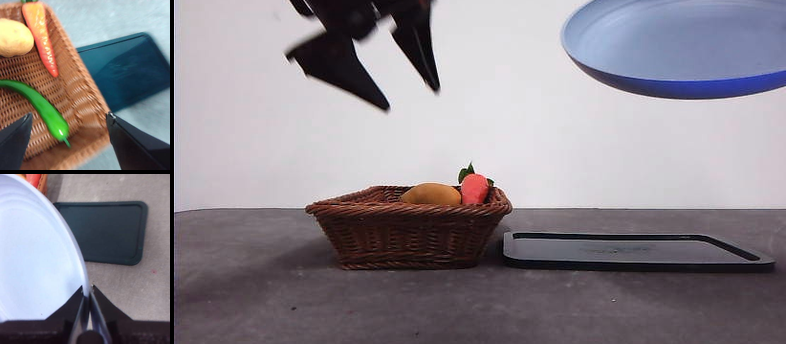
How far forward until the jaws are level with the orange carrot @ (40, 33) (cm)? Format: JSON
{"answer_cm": 20.2}
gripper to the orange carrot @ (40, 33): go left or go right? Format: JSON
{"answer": "left"}
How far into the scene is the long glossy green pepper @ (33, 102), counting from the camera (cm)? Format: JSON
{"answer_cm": 26.7}
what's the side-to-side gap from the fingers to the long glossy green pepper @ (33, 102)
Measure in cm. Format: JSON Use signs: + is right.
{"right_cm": -6.0}
